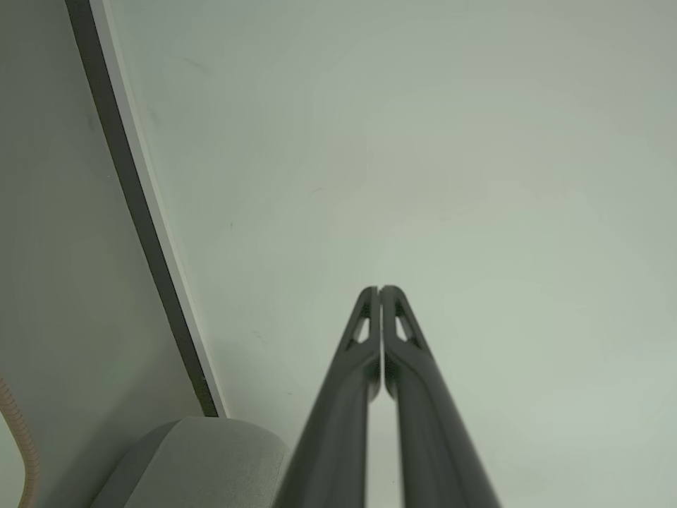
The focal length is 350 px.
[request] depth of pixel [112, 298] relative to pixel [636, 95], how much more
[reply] around 17.0cm
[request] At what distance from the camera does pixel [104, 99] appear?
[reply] around 61.6cm
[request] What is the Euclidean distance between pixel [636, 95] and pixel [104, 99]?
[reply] around 88.1cm
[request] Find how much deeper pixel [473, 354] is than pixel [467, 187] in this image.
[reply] around 16.2cm
